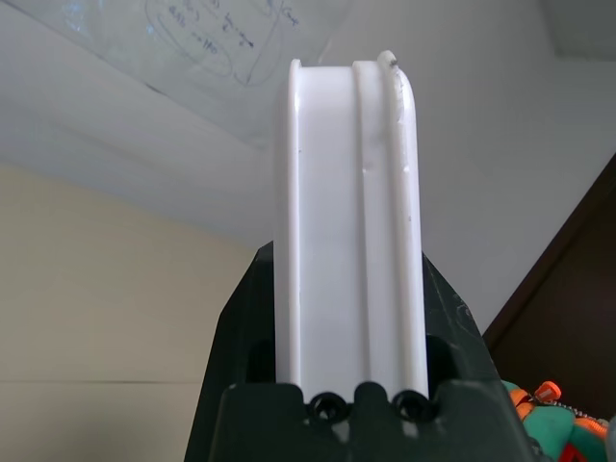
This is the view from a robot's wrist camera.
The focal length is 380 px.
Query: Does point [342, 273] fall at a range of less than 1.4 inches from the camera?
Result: nope
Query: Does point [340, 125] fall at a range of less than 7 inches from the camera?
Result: yep
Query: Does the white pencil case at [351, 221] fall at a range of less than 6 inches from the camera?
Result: yep
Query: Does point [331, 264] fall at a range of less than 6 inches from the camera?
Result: yep
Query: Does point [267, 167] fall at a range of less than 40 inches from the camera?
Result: nope
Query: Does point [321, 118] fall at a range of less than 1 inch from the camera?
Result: nope
